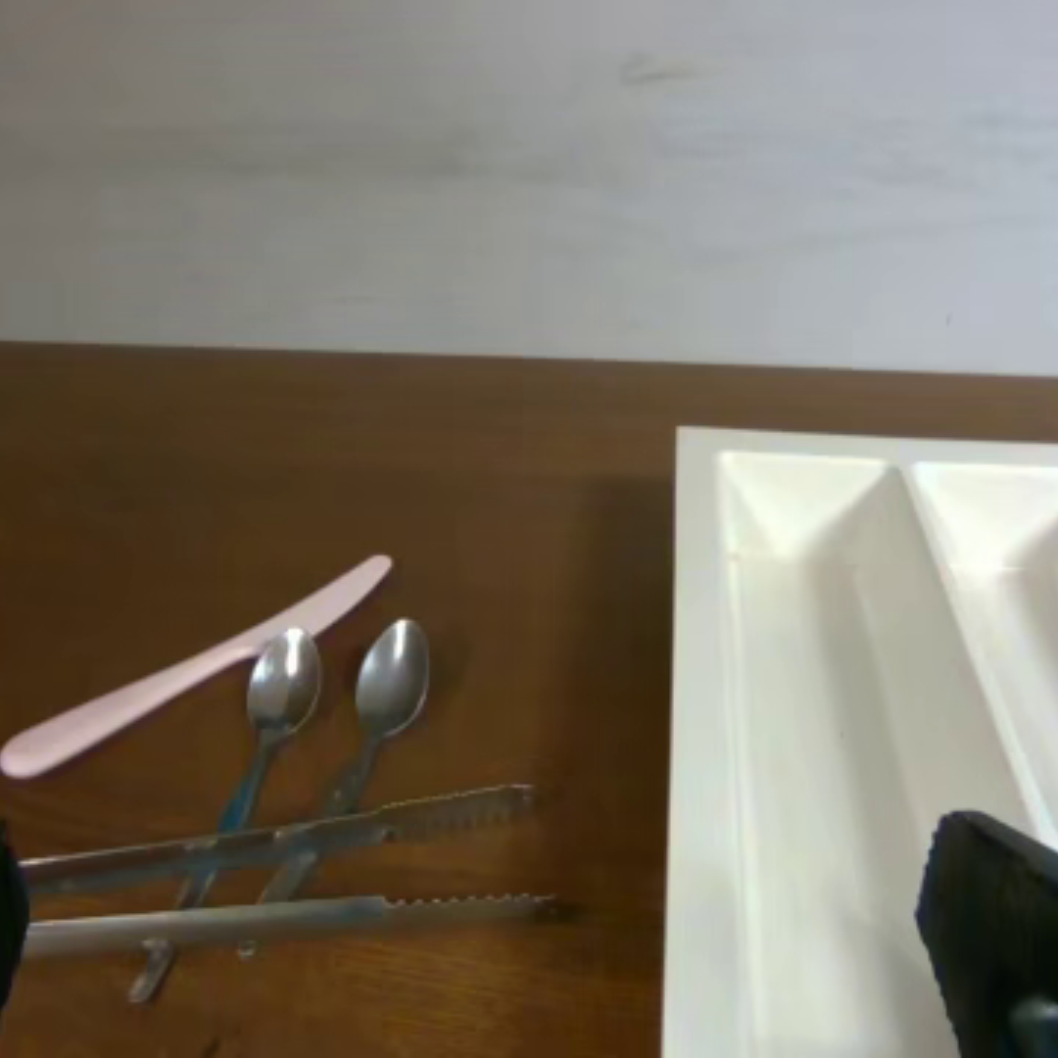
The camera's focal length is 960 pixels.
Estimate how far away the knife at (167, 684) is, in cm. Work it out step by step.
Real span ≈ 16.6 cm
Edges: (1, 768), (382, 577)
Span in the image = sqrt((382 - 1)^2 + (768 - 577)^2) = 426 px
Distance from the camera = focal length * real span / span in the image = 960 * 16.6 / 426 = 37.4 cm
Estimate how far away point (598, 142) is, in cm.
54.4
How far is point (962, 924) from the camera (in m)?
0.089
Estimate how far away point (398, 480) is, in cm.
49.9
